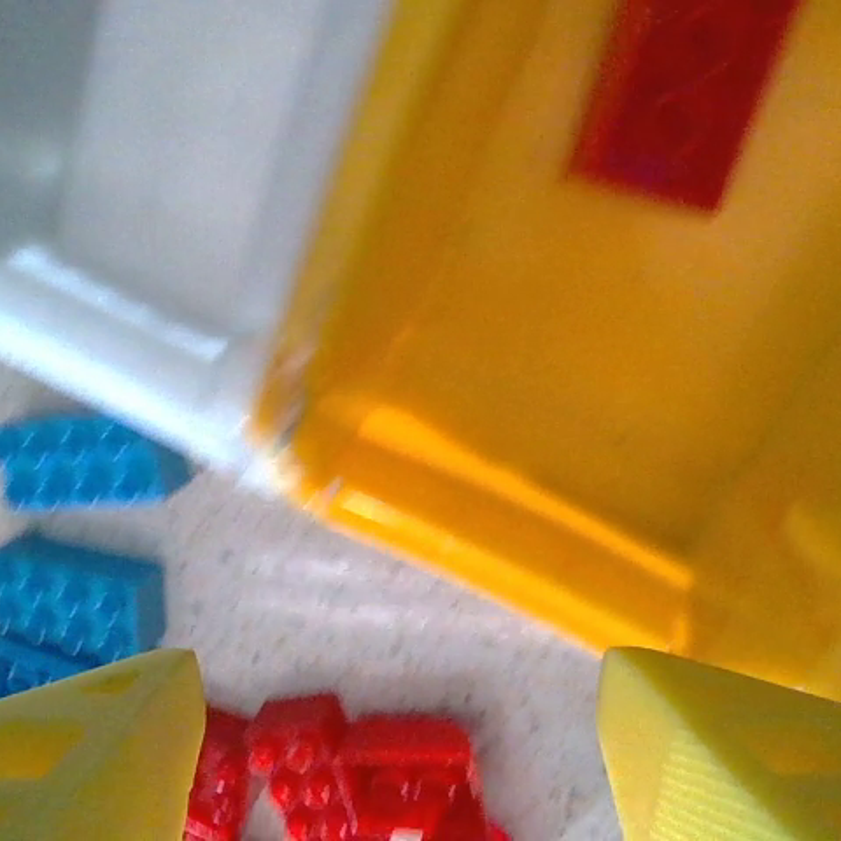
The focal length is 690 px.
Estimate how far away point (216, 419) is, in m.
0.178
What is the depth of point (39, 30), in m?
0.181
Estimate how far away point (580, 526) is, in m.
0.187
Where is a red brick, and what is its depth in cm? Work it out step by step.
Pixel: (684, 90)
Endpoints: (604, 58), (754, 111)
Size in pixels = sqrt((754 - 604)**2 + (111 - 58)**2) = 159 px
Physical size ~ 3.7 cm
Distance from the camera = focal length * physical size / size in pixels = 690 * 3.7 / 159 = 16.1 cm
